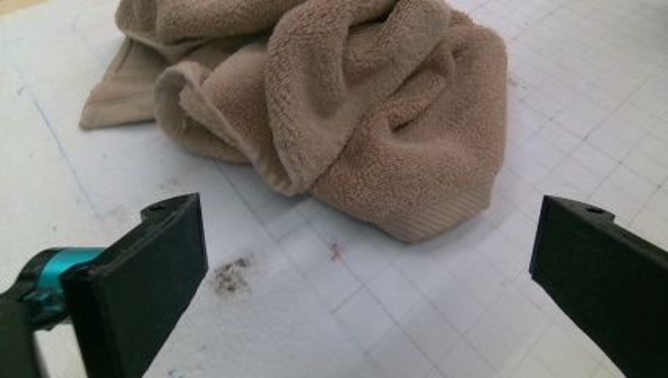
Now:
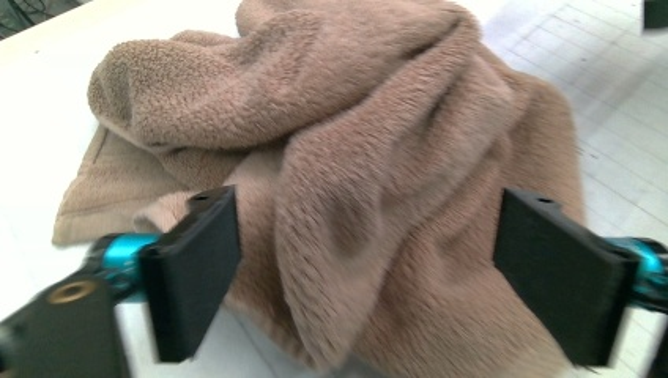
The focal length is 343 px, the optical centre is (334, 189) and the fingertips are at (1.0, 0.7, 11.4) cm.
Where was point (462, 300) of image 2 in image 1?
[404, 148]
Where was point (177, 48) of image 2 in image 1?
out of view
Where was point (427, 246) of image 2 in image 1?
[380, 116]
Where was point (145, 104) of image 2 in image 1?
[170, 4]
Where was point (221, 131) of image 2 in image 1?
[229, 14]
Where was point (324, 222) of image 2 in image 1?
[300, 65]
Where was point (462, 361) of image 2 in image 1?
[400, 189]
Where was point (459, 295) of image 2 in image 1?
[402, 145]
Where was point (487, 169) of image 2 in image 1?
[435, 80]
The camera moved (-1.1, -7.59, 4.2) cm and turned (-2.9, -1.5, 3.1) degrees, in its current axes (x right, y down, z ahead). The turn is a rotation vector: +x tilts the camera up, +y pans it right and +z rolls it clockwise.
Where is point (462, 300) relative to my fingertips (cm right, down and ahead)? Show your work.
In image 1: (404, 148)
Lens distortion: small
Without the rotation = (404, 148) rotated by (2.9, 1.5, -3.1) degrees = (411, 126)
Shift in y = 126 - 300 = -174 px
Pixels from centre = 126 - 189 = -63 px
Depth = (focal length * move down - pixels from centre * move ahead) / shift = (343 * (-7.59) - (-63) * 4.2) / (-174) = (-2603.37 - (-264.6)) / (-174) = -2338.77 / (-174) = 13.4 cm
Right of the camera = (x - centre x) * depth / focal length = (462 - 334) * 13.4 / 343 = 5.0 cm
Down from the camera = (y - centre y) * depth / focal length = (300 - 189) * 13.4 / 343 = 4.3 cm
Offset = (right, down, depth) - fingertips = (5.0, 4.3, 13.4) - (1.0, 0.7, 11.4) = (4.0, 3.6, 2.0) cm
Between the fingers? no
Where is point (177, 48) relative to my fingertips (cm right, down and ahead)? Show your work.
In image 1: out of view, so can't triangulate
Depth by eye ~ 16.3 cm
Right of the camera = (x - centre x) * depth / focal length = (177 - 334) * 16.3 / 343 = -7.5 cm
Down from the camera = (y - centre y) * depth / focal length = (48 - 189) * 16.3 / 343 = -6.7 cm
Offset = (right, down, depth) - fingertips = (-7.5, -6.7, 16.3) - (1.0, 0.7, 11.4) = (-8.5, -7.4, 4.9) cm
Between the fingers? no
